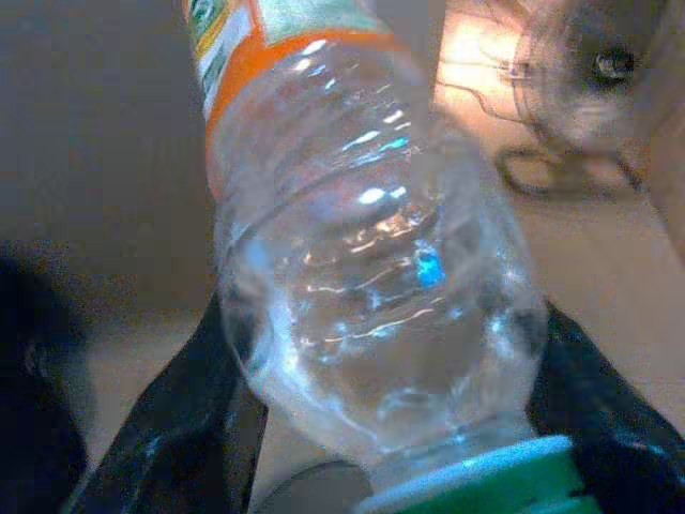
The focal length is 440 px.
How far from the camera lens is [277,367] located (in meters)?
0.068

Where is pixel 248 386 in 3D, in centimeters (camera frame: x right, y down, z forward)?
(-1.5, 2.0, 6.9)

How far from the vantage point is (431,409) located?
2.55 inches

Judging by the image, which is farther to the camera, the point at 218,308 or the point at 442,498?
the point at 218,308

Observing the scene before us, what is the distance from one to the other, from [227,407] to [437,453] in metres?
0.031

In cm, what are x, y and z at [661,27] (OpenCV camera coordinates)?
(59.5, -43.9, 82.2)

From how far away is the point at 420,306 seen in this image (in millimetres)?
69

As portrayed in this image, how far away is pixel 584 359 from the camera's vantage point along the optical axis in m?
0.067

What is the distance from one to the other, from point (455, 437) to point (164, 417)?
41 millimetres

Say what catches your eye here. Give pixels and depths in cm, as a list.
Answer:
- green cap (472, 483): 5.5 cm

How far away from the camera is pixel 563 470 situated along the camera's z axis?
5.8 cm

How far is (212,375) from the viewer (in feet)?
0.213

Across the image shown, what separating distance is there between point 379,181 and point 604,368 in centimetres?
4.6

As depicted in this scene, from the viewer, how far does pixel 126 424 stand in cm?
6.1

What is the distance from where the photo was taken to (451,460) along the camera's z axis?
61 millimetres

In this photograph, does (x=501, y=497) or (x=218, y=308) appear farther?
(x=218, y=308)
